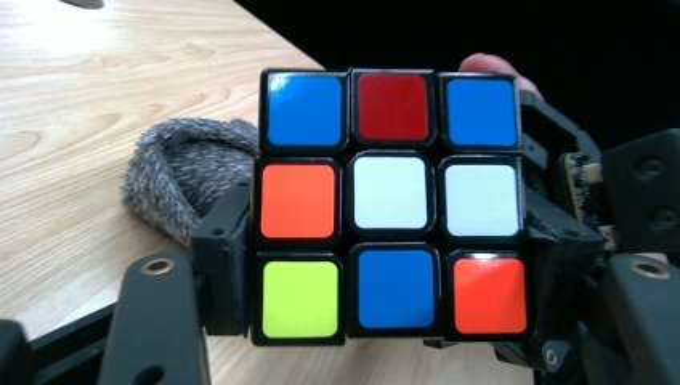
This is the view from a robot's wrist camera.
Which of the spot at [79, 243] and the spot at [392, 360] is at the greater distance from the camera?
The spot at [392, 360].
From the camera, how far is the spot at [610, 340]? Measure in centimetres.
Approximately 6.3 cm.
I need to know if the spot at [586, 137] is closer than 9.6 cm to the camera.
No.
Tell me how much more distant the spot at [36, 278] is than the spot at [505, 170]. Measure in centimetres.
Approximately 7.0 cm.
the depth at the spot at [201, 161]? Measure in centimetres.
Approximately 17.3 cm.
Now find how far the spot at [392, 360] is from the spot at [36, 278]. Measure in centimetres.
Approximately 18.5 cm.
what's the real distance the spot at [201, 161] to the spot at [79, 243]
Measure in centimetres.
Approximately 7.1 cm.
